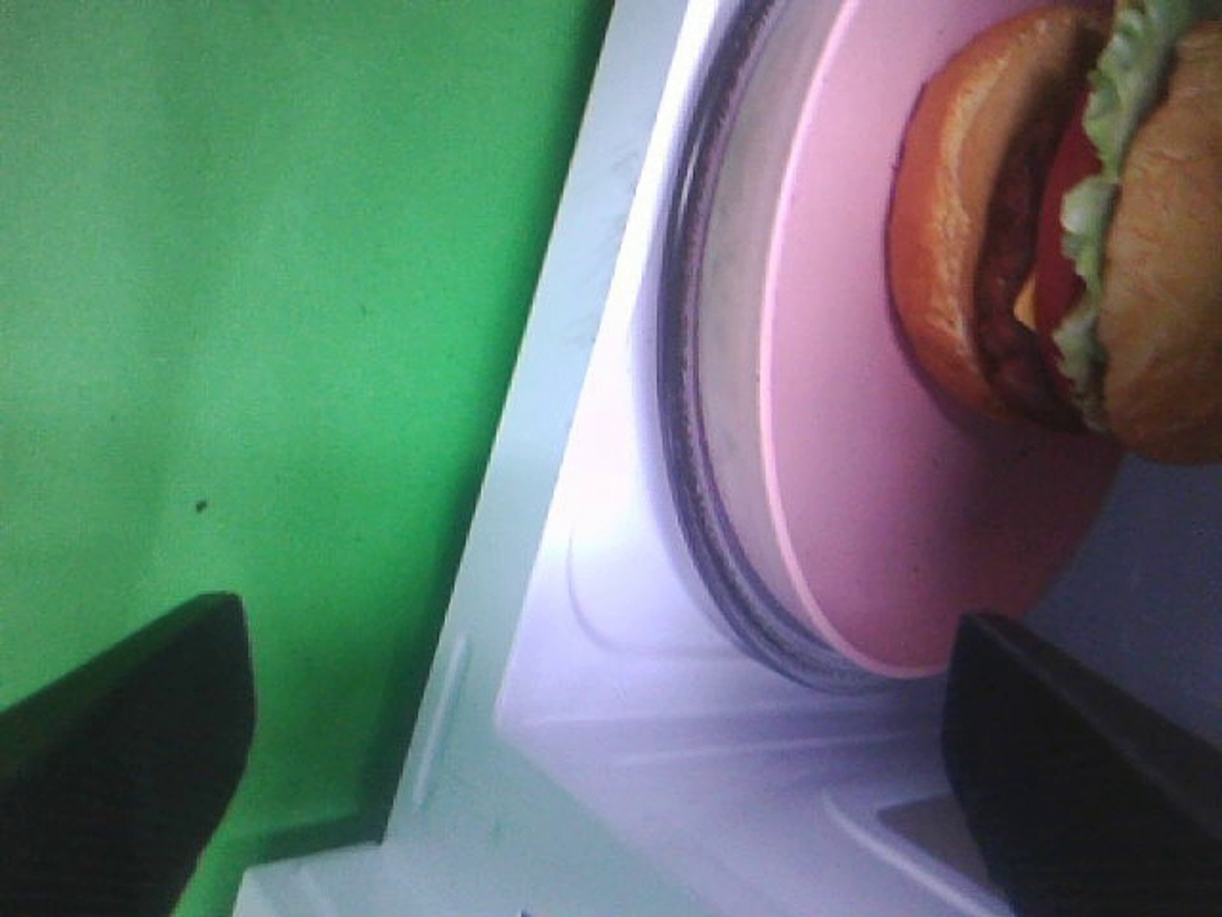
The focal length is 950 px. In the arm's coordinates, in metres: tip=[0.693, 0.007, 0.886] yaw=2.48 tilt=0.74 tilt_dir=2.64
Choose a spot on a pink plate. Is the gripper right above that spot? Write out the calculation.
Pink plate: at (862, 421)
Where the gripper would land: (236, 466)
Offset right in the picture ≈ 0.140 m
Offset up in the picture ≈ -0.001 m
Picture right, in the arm's axes = (cos(yaw), sin(yaw)) = (cos(2.48), sin(2.48)) = (-0.789, 0.614)
Picture up, in the arm's axes = (-sin(yaw), cos(yaw)) = (-0.614, -0.789)
Move = offset right × picture right + offset up × picture up = 0.140 × (-0.789, 0.614) + (-0.001) × (-0.614, -0.789) = (-0.110, 0.087) m
New position = tip + move = (0.693, 0.007) + (-0.110, 0.087) = (0.583, 0.094) m
Length of the move = √((-0.110)² + 0.087²) = 0.140 m
Lined up (within 0.02 m)? 0.140 ≥ 0.02, so no
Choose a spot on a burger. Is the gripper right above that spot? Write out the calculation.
Burger: at (1070, 230)
Where the gripper would land: (236, 466)
Offset right in the picture ≈ 0.135 m
Offset up in the picture ≈ 0.050 m
Picture right, in the arm's axes = (cos(yaw), sin(yaw)) = (cos(2.48), sin(2.48)) = (-0.789, 0.614)
Picture up, in the arm's axes = (-sin(yaw), cos(yaw)) = (-0.614, -0.789)
Move = offset right × picture right + offset up × picture up = 0.135 × (-0.789, 0.614) + 0.050 × (-0.614, -0.789) = (-0.137, 0.043) m
New position = tip + move = (0.693, 0.007) + (-0.137, 0.043) = (0.556, 0.050) m
Length of the move = √((-0.137)² + 0.043²) = 0.144 m
Lined up (within 0.02 m)? 0.144 ≥ 0.02, so no
